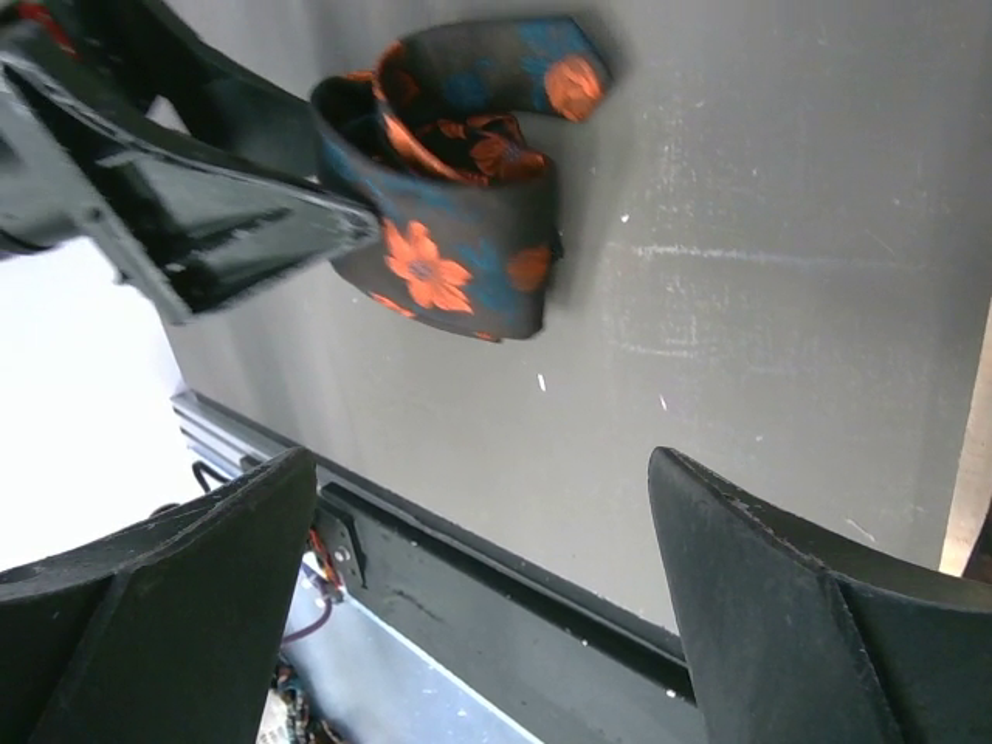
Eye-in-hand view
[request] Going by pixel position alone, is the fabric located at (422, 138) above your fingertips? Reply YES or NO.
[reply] YES.
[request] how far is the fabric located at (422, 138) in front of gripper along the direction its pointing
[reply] 0.136 m.
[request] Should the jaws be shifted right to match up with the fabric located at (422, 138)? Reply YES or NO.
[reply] NO.
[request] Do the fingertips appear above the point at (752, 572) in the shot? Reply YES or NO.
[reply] YES.
